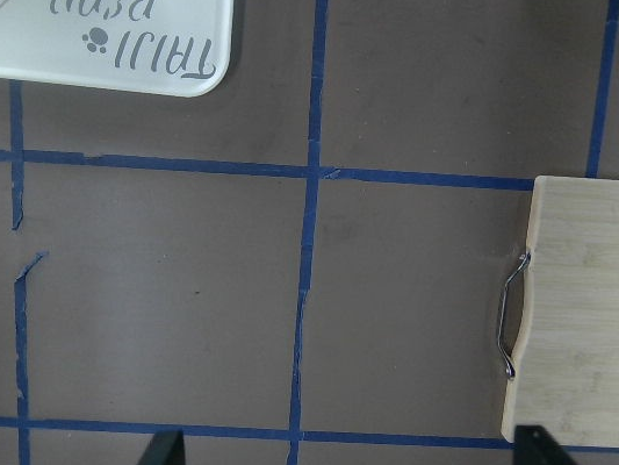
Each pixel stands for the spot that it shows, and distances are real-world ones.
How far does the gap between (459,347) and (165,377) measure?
0.263 meters

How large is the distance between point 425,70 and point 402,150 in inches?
2.64

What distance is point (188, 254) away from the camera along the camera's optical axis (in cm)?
46.1

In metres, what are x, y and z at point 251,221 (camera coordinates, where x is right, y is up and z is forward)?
(-0.050, 0.009, 0.461)

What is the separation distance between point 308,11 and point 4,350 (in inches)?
15.19

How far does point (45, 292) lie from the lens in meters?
0.457

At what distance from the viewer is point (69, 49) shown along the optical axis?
43.4 centimetres

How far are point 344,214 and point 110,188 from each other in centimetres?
19.7

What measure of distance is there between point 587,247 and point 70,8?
464mm

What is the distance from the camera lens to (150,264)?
460mm

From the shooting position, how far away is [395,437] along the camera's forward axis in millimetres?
494

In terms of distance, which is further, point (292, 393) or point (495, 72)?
point (292, 393)

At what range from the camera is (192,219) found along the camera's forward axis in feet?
1.501

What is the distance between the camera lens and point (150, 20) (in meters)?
0.434

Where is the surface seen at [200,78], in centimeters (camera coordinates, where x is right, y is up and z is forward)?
(-8.9, 12.5, 44.1)

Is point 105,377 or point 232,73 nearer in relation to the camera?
point 232,73

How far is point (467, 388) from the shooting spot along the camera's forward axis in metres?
0.488

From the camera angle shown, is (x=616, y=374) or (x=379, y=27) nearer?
(x=379, y=27)

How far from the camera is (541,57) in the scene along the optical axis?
44.8 centimetres

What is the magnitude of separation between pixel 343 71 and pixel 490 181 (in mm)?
155

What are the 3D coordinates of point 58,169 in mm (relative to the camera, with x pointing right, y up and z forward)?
(-207, 52, 446)
